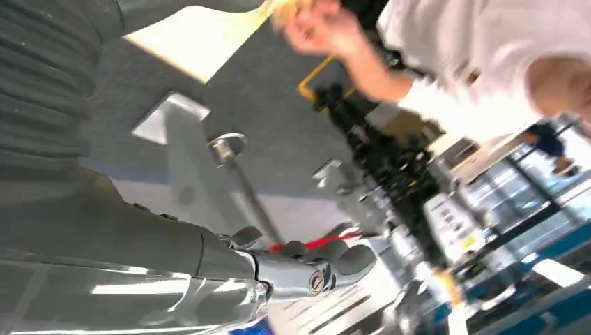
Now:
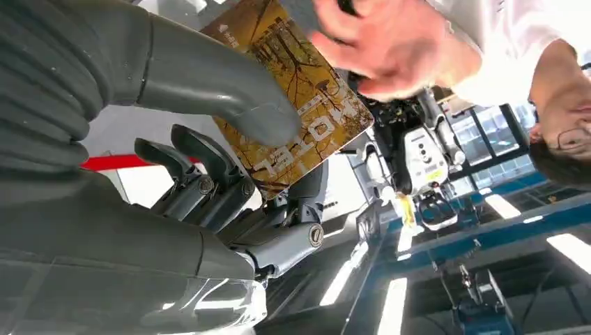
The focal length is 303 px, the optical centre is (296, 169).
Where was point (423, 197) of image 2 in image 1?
[463, 270]
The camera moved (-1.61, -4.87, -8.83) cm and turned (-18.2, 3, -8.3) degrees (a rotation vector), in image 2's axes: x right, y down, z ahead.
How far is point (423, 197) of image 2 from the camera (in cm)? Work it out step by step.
In image 1: (463, 270)
Lens distortion: small
With the camera's turn undone = (463, 270) rotated by (18.2, -3, 8.3) degrees = (425, 189)
Parallax in y = 189 - 197 = -8 px, too small to triangulate
Depth by eye ~ 197.4 cm
